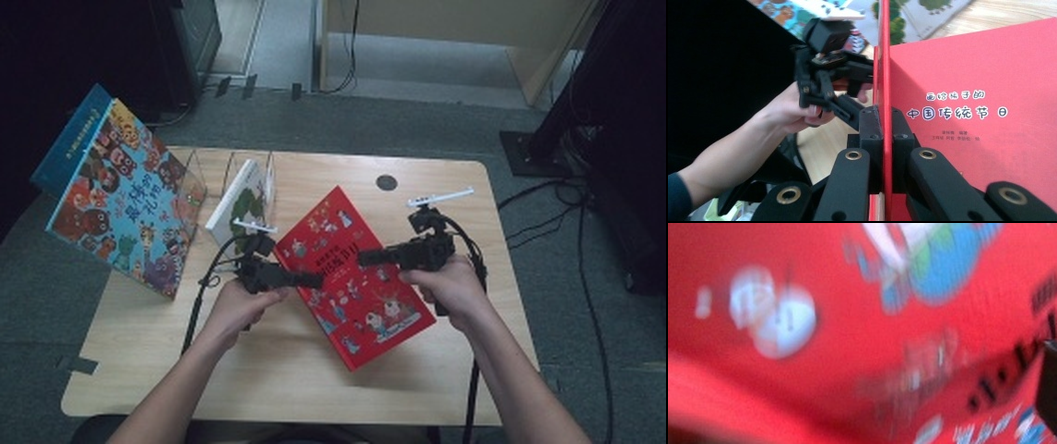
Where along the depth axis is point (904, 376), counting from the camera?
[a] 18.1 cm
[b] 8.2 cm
[b] 8.2 cm

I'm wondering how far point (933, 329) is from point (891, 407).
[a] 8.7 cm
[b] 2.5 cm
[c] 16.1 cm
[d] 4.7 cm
[b] 2.5 cm

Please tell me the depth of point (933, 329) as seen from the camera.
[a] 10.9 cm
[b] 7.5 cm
[b] 7.5 cm

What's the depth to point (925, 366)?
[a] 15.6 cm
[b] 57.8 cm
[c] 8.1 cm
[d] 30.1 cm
[c] 8.1 cm

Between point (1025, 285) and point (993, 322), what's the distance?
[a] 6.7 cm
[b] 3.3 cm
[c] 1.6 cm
[c] 1.6 cm

